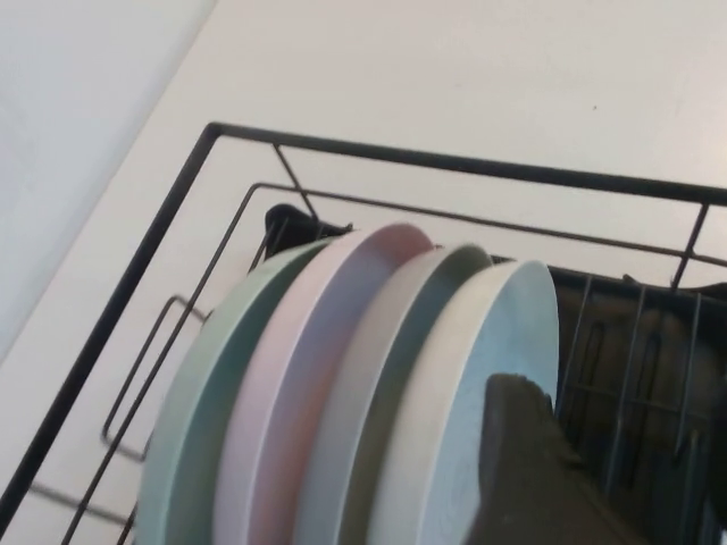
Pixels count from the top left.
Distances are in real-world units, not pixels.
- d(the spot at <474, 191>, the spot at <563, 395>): 16.5 cm.
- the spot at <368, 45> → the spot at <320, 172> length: 12.5 cm.
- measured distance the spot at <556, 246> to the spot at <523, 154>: 7.8 cm.
